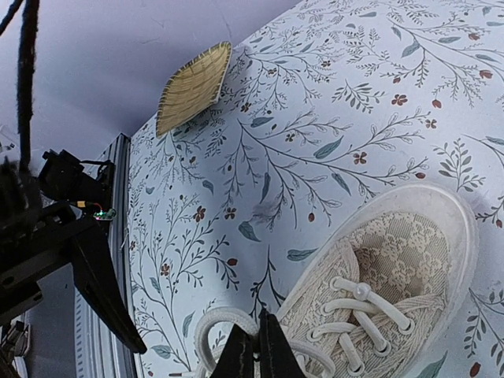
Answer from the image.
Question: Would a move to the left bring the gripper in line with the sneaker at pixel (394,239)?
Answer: No

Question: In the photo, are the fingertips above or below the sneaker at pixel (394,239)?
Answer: In the photo, the fingertips are below the sneaker at pixel (394,239).

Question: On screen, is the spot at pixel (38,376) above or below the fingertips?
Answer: In the picture, the spot at pixel (38,376) is below the fingertips.

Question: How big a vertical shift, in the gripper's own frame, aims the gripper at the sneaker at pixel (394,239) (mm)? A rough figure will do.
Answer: The sneaker at pixel (394,239) is 2mm up.

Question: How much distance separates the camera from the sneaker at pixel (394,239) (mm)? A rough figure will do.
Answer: Maybe 137mm.

